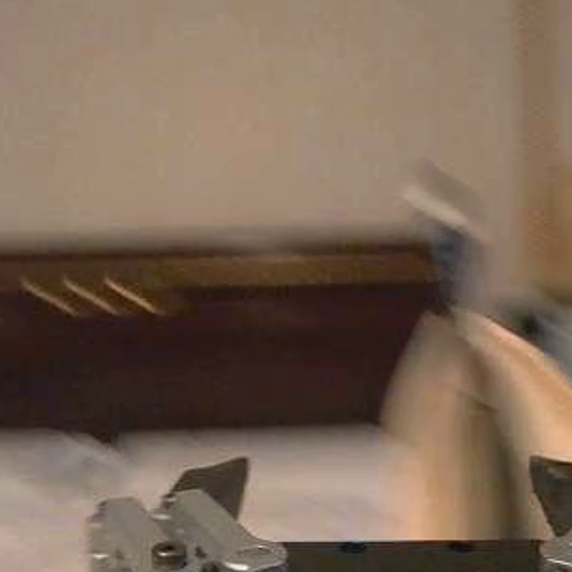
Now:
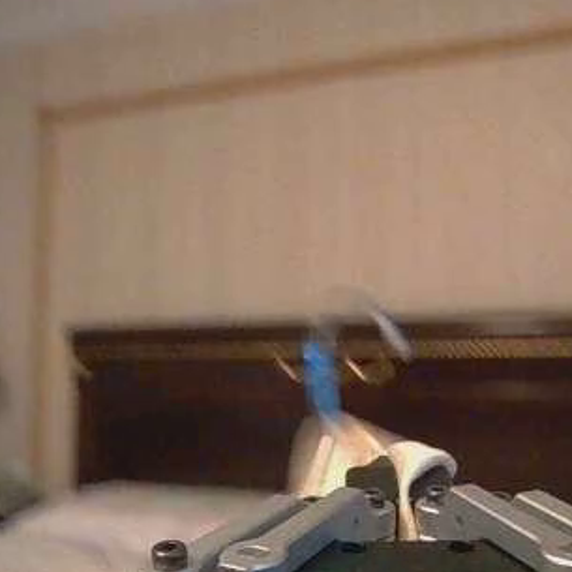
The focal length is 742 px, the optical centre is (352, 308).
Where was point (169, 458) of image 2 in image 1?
out of view
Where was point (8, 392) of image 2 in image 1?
out of view
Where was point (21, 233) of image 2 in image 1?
out of view
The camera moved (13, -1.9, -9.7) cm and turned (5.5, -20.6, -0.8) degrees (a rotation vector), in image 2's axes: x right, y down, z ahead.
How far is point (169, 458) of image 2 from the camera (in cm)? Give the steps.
Same point in image 1: out of view, so can't triangulate
Estimated depth ≈ 235.2 cm
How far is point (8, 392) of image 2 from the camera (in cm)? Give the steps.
Same point in image 1: out of view, so can't triangulate
Estimated depth ≈ 268.8 cm
